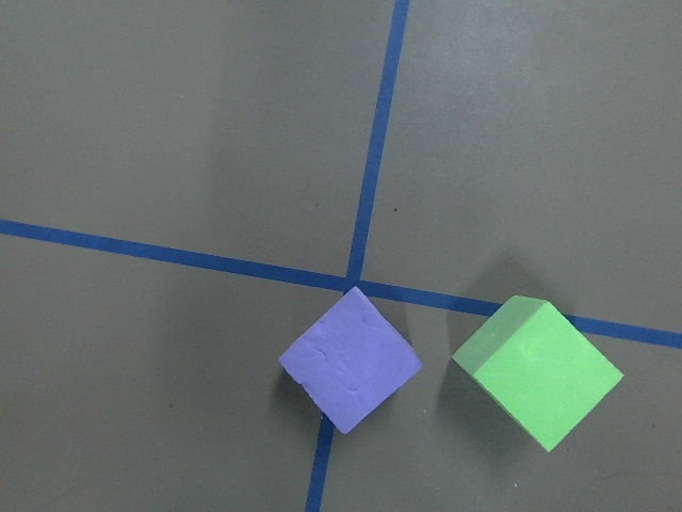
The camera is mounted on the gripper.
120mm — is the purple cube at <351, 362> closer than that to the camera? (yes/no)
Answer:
No.
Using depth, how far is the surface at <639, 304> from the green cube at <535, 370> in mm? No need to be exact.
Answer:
114mm.
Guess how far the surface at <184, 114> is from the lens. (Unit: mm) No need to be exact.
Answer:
346mm.
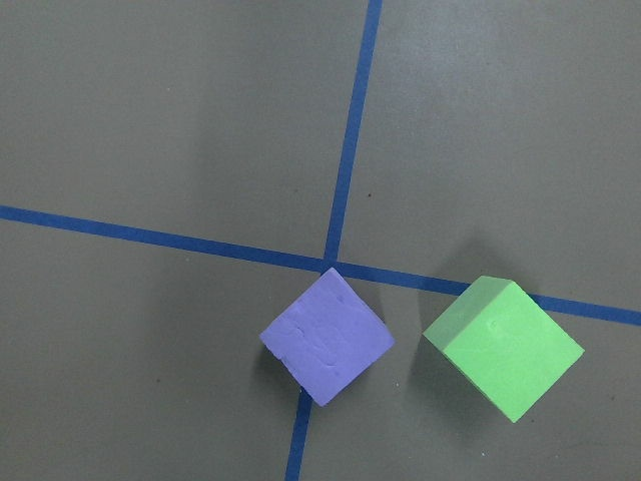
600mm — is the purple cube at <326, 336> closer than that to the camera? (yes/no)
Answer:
Yes.
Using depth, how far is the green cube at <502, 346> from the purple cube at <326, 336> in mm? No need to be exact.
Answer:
105mm.
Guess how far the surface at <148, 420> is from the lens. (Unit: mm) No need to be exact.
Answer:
340mm.
